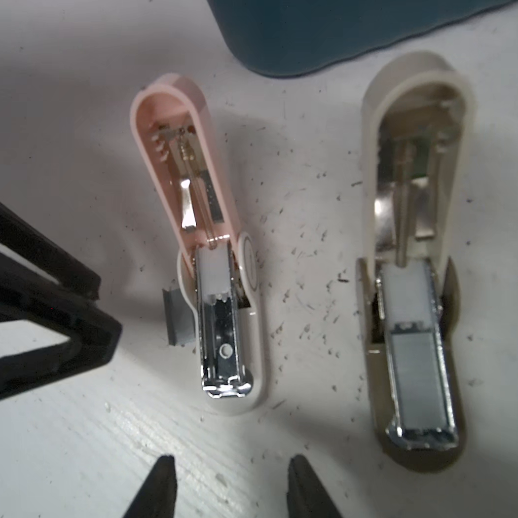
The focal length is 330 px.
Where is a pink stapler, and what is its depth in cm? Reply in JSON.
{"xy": [214, 312], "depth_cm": 12.8}
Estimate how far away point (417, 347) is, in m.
0.104
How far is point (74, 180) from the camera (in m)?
0.195
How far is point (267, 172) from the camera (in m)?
0.157
